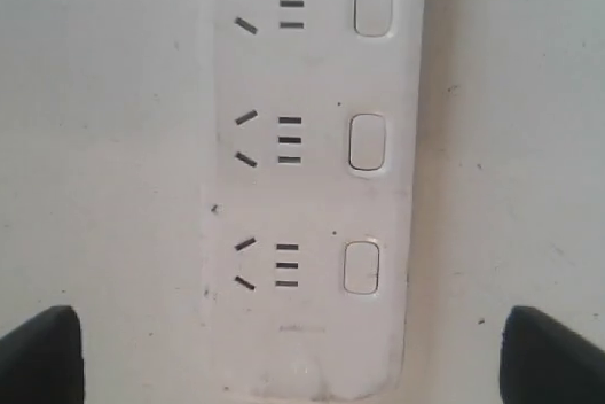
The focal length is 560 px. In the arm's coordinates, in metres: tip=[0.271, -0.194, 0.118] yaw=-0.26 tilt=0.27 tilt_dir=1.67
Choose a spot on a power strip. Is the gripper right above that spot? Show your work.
Power strip: at (312, 326)
Where the gripper would land: (311, 272)
Gap right in the image ≈ 0.001 m
Gap up in the image ≈ -0.018 m
Image right, in the arm's axes = (cos(yaw), sin(yaw)) = (cos(-0.26), sin(-0.26)) = (0.966, -0.257)
Image up, in the arm's axes = (-sin(yaw), cos(yaw)) = (0.257, 0.966)
Move = gap right × image right + gap up × image up = 0.001 × (0.966, -0.257) + (-0.018) × (0.257, 0.966) = (-0.004, -0.018) m
Target = tip + move = (0.271, -0.194) + (-0.004, -0.018) = (0.267, -0.212) m
Distance to move = √((-0.004)² + (-0.018)²) = 0.018 m
Lined up (within 0.02 m)? 0.018 < 0.02, so yes
